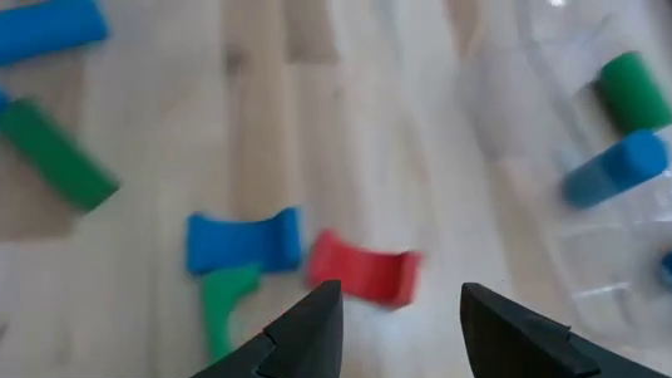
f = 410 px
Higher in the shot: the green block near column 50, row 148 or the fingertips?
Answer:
the green block near column 50, row 148
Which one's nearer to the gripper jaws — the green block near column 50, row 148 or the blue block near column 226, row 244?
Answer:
the blue block
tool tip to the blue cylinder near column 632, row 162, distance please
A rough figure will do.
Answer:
about 20 centimetres
